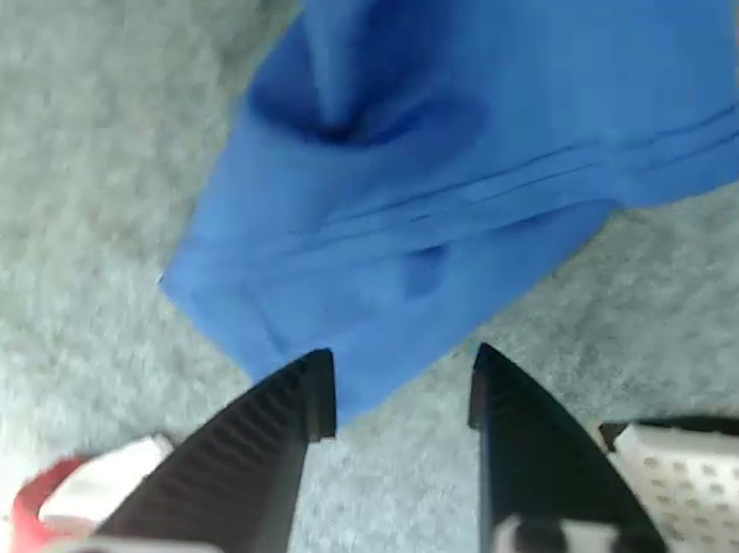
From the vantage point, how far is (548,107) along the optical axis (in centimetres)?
19.1

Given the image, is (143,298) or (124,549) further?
(143,298)

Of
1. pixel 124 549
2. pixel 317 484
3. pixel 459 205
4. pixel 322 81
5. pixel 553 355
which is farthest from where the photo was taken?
pixel 317 484

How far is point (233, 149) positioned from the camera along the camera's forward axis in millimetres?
189

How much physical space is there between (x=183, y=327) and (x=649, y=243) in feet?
0.599

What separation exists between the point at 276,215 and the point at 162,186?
52 millimetres

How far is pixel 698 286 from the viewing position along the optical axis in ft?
0.694

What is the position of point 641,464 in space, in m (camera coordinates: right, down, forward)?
(0.101, 0.070, 0.215)

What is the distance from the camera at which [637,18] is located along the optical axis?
178mm

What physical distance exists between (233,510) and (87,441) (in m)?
0.204

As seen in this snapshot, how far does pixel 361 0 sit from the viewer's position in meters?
0.165

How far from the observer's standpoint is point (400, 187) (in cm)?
19.8

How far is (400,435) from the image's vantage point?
24.0cm

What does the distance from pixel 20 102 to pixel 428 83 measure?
5.94 inches

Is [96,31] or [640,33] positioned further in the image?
[96,31]

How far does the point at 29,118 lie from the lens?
21.5 cm

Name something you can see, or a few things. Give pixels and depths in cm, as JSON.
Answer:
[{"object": "blue shirt", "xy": [469, 157], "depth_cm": 19.6}]

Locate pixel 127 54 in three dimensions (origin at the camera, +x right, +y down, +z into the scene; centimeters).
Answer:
(-8.6, -7.9, 20.4)
